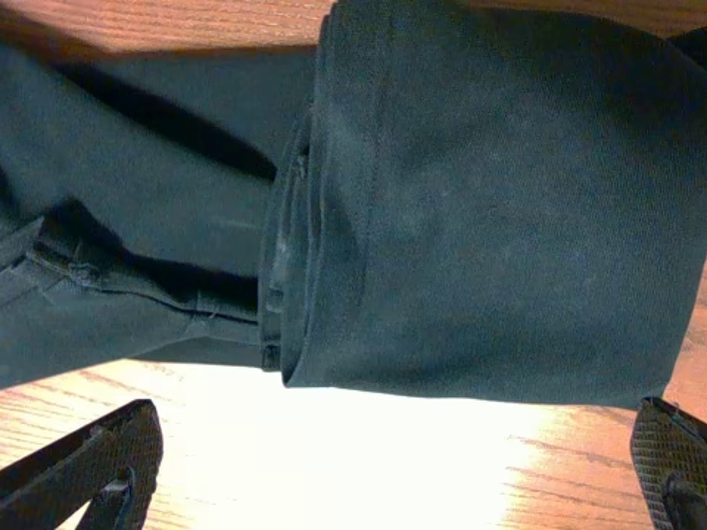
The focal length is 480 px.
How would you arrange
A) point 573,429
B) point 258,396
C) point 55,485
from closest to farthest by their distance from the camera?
point 55,485, point 573,429, point 258,396

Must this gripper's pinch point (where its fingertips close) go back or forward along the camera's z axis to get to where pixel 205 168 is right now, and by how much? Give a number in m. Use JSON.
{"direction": "forward", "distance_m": 0.112}

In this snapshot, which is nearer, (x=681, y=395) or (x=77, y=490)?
(x=77, y=490)

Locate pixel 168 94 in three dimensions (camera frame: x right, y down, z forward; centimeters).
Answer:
(-7.9, -7.4, 21.2)

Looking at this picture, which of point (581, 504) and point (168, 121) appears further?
point (581, 504)

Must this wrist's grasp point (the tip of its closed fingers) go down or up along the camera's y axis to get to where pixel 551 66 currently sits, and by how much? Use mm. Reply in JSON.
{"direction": "up", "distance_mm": 93}

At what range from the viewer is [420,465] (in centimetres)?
25.3

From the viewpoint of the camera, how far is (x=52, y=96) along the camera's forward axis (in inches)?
8.25

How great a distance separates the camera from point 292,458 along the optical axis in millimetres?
268

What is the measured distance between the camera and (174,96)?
0.695 ft

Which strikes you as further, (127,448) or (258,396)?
(258,396)

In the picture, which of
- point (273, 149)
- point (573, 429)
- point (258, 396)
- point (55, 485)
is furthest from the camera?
point (258, 396)

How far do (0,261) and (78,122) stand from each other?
0.069 metres

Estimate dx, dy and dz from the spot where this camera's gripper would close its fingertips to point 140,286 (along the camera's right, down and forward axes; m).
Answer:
(-0.097, -0.025, 0.114)

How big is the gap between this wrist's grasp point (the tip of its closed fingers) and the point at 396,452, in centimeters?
17.3

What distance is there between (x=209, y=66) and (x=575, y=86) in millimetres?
149

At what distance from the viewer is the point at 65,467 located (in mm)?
74

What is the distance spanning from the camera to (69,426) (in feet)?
0.957

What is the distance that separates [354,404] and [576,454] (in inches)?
4.57

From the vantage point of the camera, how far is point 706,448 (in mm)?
70

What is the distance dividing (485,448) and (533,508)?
45 mm

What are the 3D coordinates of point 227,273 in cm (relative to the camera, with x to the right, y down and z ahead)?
(-5.6, 0.4, 21.9)

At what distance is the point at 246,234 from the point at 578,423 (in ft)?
0.601

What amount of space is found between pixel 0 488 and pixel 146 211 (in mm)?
164

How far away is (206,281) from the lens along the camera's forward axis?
0.220m

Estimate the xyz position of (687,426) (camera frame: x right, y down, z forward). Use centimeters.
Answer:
(5.7, 2.8, 7.6)

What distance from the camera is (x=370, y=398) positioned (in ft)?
0.813
